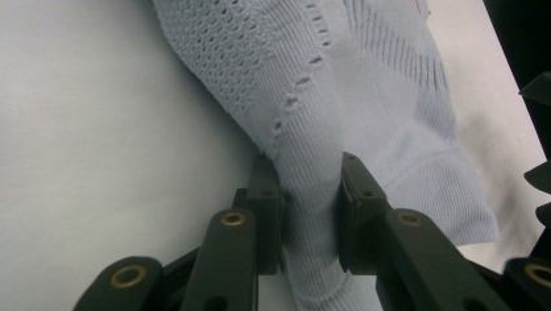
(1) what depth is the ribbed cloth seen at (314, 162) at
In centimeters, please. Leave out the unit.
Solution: 8.3
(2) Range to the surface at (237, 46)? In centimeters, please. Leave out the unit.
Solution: 8.3
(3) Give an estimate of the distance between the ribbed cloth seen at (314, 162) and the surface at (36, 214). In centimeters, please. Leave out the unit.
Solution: 8.8
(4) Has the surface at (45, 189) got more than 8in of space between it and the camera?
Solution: no
